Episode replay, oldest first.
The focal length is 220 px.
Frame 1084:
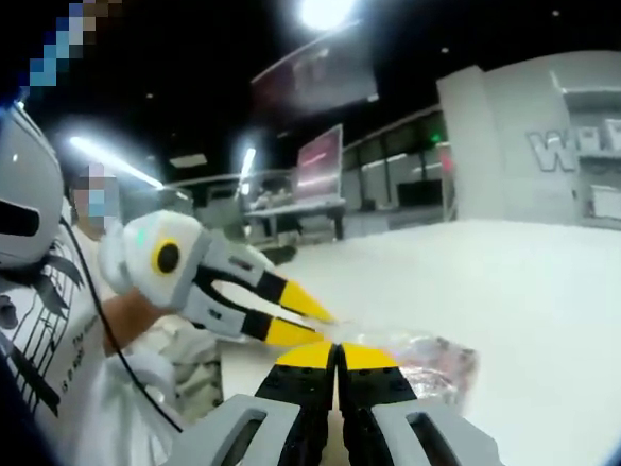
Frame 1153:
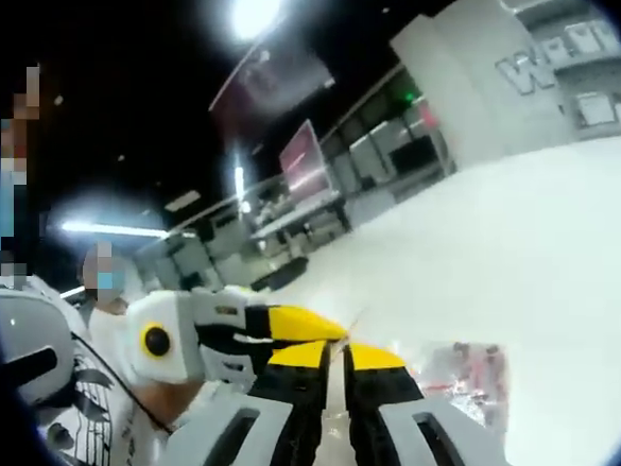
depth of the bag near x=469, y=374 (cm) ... 9.7
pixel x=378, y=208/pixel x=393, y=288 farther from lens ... pixel x=378, y=208
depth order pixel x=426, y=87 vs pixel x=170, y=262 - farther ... pixel x=170, y=262
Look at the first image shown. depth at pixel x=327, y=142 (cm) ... 72.5
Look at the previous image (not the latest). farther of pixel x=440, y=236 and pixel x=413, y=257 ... pixel x=440, y=236
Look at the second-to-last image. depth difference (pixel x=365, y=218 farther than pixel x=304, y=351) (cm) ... 234.9
